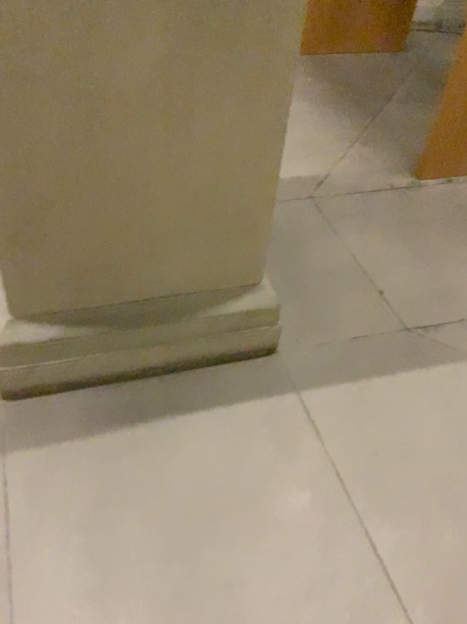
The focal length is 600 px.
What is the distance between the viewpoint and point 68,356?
1.68 metres

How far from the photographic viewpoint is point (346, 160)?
2.94 m

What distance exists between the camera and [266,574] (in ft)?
4.60

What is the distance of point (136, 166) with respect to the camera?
141cm

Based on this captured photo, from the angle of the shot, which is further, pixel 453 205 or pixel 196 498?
pixel 453 205

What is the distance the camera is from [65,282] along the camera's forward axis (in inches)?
61.8

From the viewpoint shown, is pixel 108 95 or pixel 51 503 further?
pixel 51 503

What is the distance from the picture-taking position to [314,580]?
1.40 m

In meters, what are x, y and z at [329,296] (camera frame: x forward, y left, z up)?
(2.16, -0.34, 0.05)

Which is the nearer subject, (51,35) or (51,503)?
(51,35)

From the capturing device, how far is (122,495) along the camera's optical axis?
1.52 m

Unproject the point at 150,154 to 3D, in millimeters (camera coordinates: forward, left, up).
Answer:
(1399, 194, 366)

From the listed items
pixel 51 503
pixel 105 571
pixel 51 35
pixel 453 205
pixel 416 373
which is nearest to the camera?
pixel 51 35

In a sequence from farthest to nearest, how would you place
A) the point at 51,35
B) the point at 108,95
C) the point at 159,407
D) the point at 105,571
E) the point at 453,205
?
1. the point at 453,205
2. the point at 159,407
3. the point at 105,571
4. the point at 108,95
5. the point at 51,35

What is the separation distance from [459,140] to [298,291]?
121 cm

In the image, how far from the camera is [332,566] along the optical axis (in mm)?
1432

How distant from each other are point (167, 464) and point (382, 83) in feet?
9.77

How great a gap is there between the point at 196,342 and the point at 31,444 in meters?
0.54

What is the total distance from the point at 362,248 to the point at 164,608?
1.56 meters

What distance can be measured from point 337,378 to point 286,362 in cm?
17

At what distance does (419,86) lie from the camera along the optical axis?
3.71 m

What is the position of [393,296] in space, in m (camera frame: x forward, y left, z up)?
(2.19, -0.58, 0.06)

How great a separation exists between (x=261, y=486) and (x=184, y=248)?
0.66 meters
